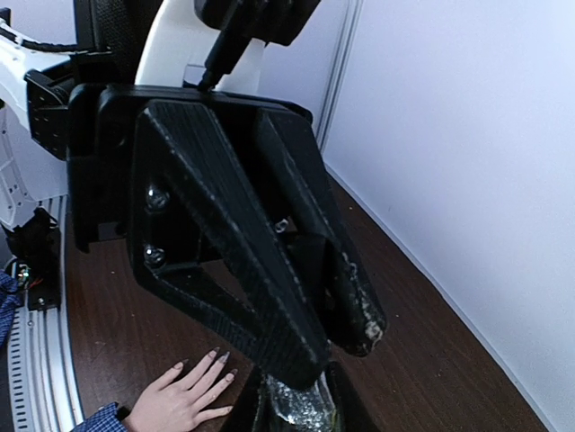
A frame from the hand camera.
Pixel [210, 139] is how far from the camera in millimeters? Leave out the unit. 75
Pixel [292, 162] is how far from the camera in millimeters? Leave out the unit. 85
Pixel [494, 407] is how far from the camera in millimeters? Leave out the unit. 407
